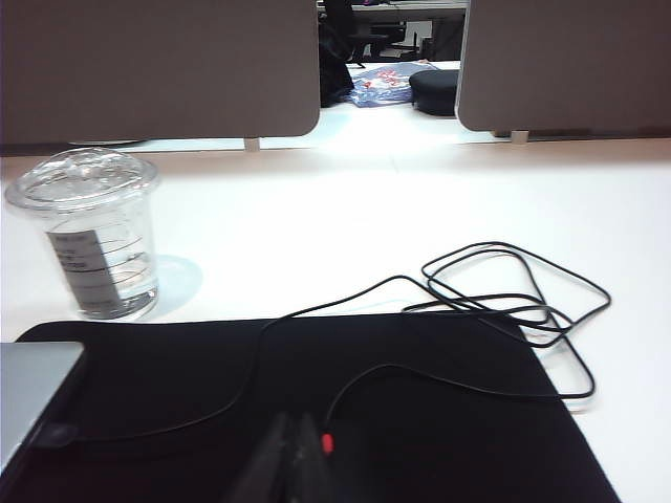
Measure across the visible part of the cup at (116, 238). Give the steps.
Physical size: about 12.6 cm
Edges: (61, 153), (156, 300)
Size in the image = sqrt((156 - 61)^2 + (300 - 153)^2) = 175 px
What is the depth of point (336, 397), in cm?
28.6
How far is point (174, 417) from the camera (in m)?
0.275
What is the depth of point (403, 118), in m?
0.839
